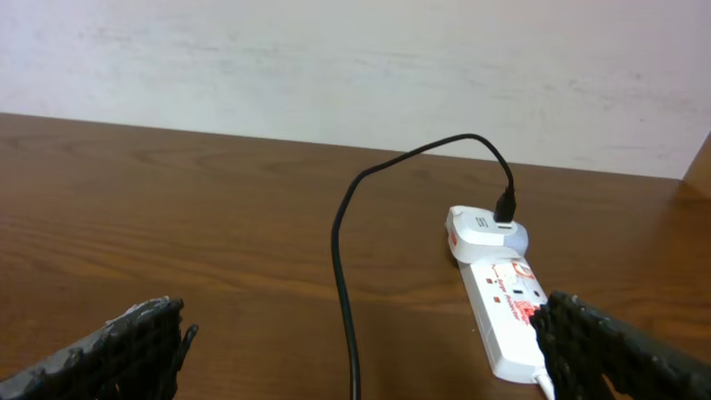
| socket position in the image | column 506, row 311 |
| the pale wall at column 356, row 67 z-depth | 22 inches |
